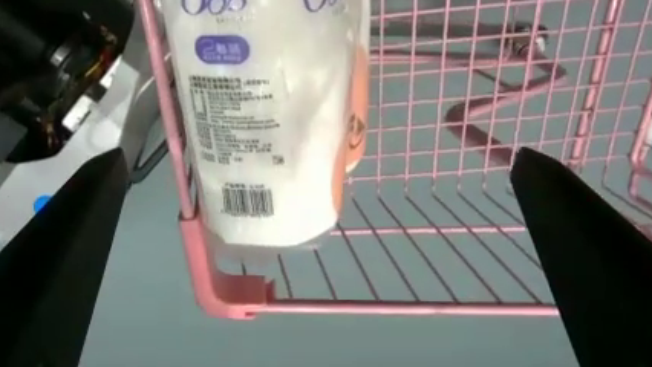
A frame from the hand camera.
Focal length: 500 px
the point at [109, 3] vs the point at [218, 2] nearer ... the point at [218, 2]
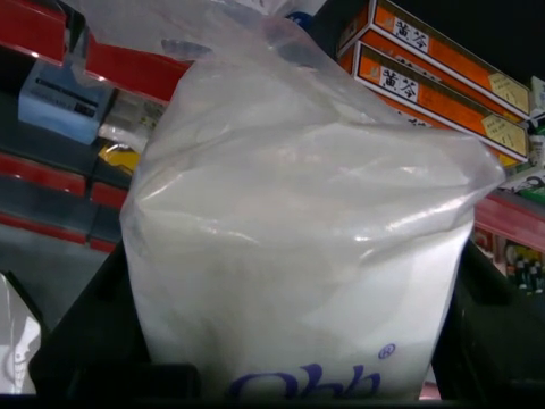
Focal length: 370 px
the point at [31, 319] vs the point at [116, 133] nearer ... the point at [116, 133]
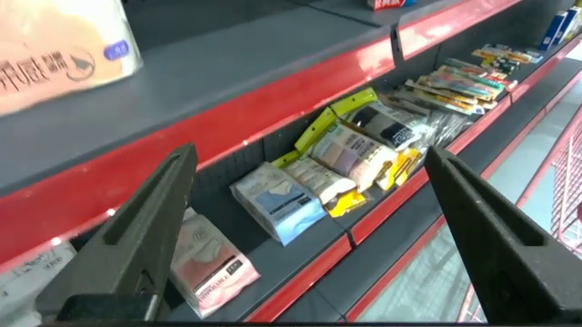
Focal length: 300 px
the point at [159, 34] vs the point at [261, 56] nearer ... the point at [261, 56]
